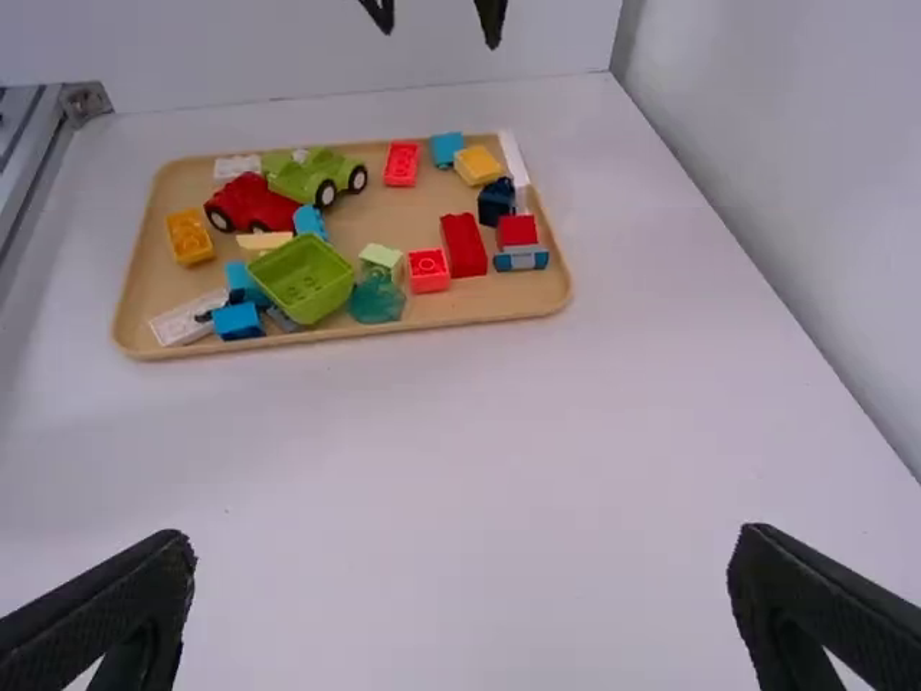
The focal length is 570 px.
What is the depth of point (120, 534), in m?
0.36
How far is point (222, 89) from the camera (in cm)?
67.2
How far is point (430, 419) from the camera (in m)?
0.41
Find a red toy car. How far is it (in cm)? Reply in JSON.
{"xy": [255, 205], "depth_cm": 51.4}
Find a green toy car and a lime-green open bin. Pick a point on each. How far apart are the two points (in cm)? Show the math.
Green toy car: at (304, 177), depth ≈ 52.9 cm
Lime-green open bin: at (301, 277), depth ≈ 47.0 cm
Offset in the image plane ≈ 10.2 cm
Depth offset = 52.9 - 47.0 = 5.9 cm
Straight-line distance = √(offset in the image plane² + depth offset²) = √(10.2² + 5.9²) = 11.8 cm
